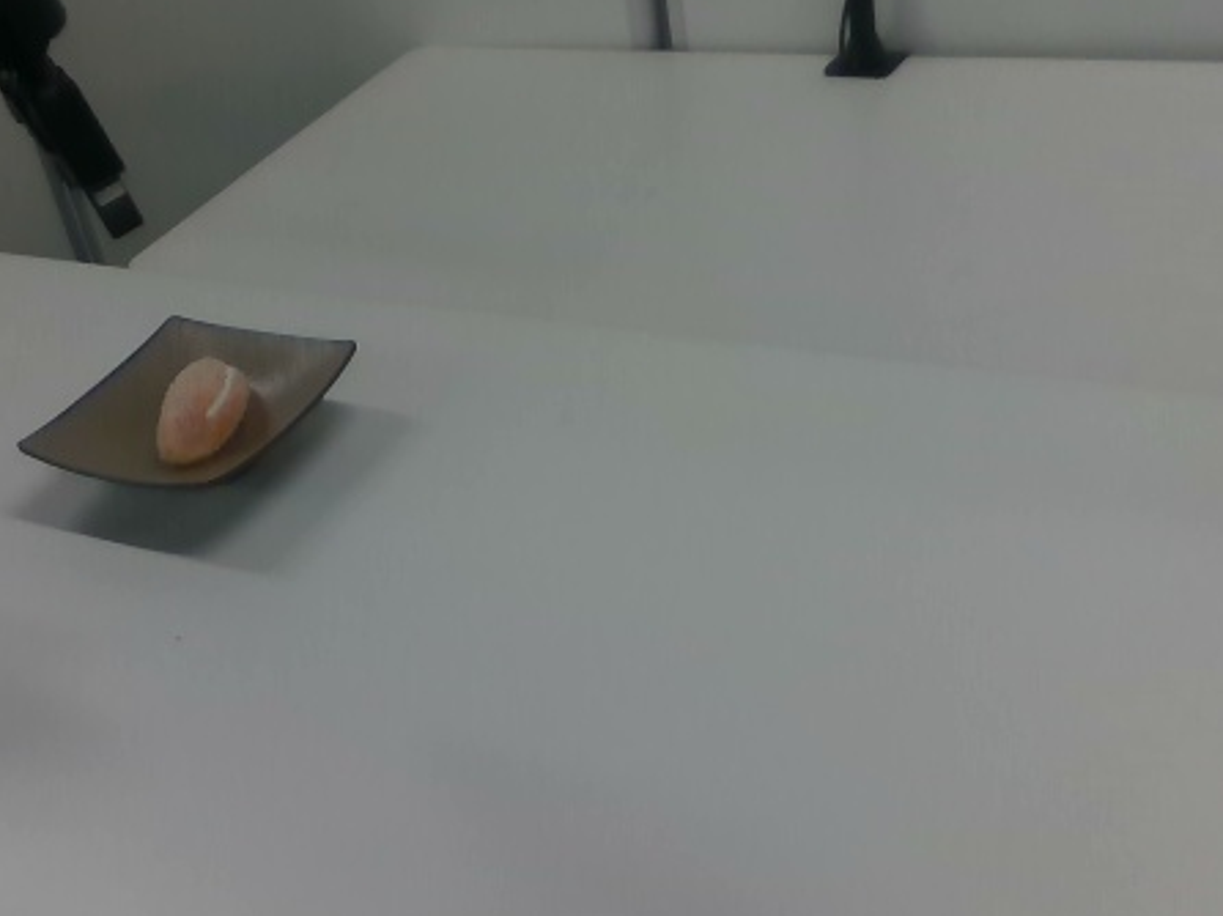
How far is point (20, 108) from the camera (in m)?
0.955
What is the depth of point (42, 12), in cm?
92.8
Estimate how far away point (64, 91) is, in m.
0.918
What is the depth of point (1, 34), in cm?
91.5
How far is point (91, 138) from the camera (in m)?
0.931
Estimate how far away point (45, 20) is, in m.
0.930
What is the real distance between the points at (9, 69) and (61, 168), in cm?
12.9
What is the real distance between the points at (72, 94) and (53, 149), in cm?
4.9
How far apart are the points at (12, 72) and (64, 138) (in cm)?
4.8
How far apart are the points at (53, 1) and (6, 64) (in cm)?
4.6
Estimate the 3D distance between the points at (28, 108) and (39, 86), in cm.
2.4
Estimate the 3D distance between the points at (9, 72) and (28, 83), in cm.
1.2
